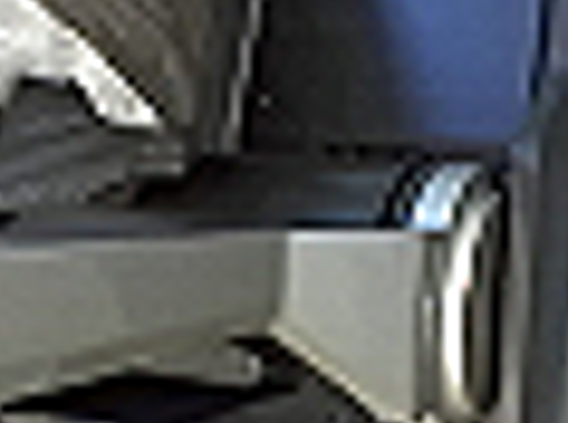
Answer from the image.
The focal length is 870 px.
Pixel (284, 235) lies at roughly 9.9 inches from the camera.
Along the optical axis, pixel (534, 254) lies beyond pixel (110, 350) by 6.5 inches.
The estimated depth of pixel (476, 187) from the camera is 12.4 inches.
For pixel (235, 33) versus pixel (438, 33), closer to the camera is pixel (438, 33).
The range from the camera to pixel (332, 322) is 10.6 inches.
